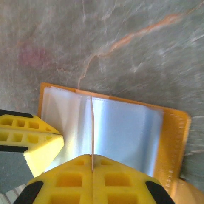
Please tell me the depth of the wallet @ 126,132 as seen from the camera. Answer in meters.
0.117 m
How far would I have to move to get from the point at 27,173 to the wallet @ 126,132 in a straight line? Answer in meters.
0.090 m
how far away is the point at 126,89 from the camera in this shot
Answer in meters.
0.126 m
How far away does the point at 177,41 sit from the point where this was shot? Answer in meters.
0.104 m
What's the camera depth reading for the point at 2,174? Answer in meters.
0.130 m
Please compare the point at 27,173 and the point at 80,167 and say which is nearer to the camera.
The point at 80,167
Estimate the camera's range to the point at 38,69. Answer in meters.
0.212 m
